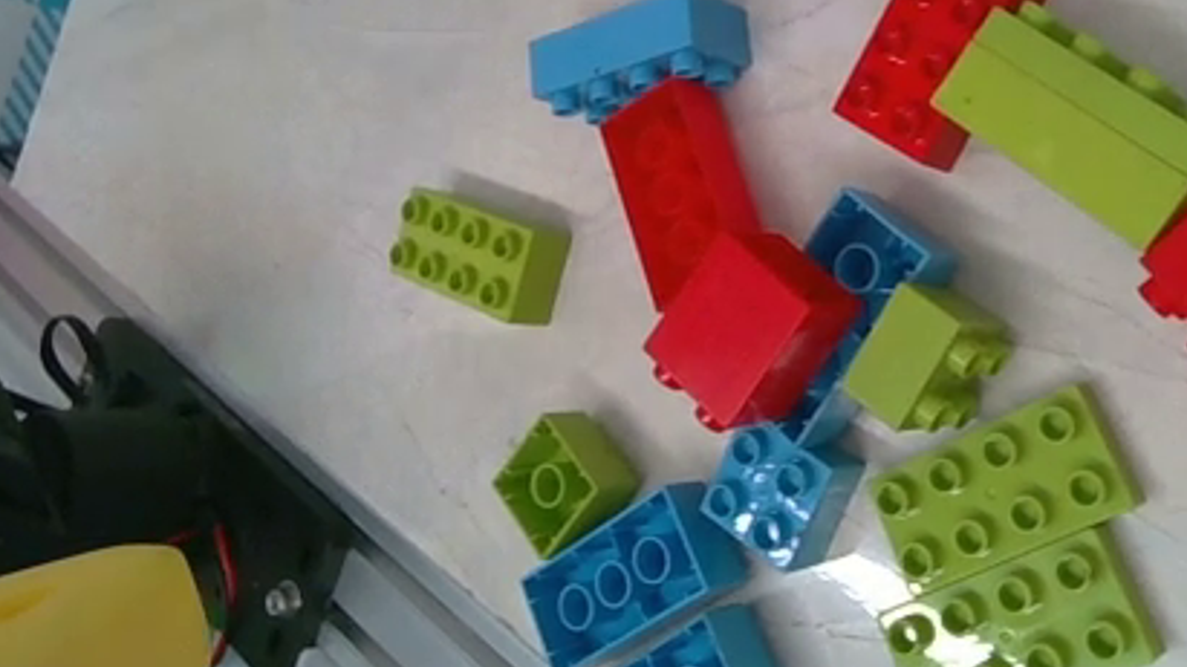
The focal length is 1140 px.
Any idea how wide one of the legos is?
4.1 cm

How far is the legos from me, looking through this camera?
27.2 cm

